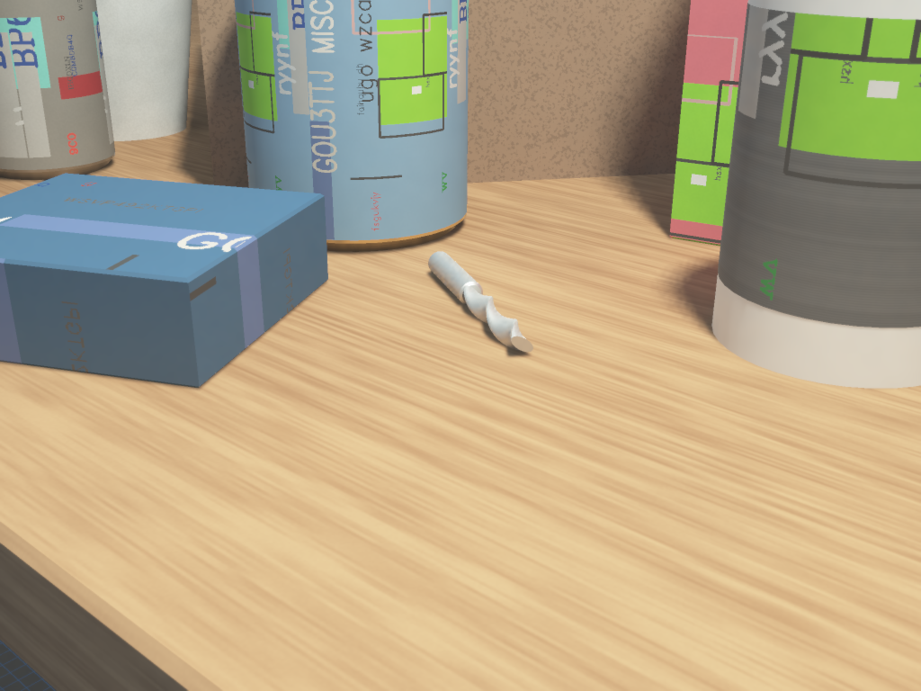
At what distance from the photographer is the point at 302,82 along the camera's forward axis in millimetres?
301

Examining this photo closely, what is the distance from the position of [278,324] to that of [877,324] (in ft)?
0.48

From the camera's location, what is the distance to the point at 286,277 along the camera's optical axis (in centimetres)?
26.9

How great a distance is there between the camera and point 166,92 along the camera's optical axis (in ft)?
1.57

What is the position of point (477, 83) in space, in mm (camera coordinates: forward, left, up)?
(391, -6, 101)

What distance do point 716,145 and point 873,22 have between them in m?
0.12

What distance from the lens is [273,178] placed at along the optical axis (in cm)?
31.9

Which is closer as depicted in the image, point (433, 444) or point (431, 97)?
point (433, 444)

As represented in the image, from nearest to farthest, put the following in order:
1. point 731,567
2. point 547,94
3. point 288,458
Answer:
point 731,567 → point 288,458 → point 547,94

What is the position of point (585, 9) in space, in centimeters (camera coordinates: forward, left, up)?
(38.9, -4.8, 12.9)

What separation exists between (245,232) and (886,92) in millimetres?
149

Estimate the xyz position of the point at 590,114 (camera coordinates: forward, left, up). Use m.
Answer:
(0.406, -0.052, 0.092)

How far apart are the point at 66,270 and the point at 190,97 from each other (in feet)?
1.27

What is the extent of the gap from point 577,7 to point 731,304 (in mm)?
184

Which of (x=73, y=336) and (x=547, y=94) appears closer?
(x=73, y=336)

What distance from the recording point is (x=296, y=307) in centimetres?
27.8

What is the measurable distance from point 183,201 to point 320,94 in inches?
2.12

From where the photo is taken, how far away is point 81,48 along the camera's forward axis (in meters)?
0.40

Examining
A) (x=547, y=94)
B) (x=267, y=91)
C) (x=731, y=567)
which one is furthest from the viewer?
(x=547, y=94)

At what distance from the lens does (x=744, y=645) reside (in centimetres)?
15.1

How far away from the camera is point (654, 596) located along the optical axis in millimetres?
162

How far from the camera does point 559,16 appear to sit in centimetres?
38.8
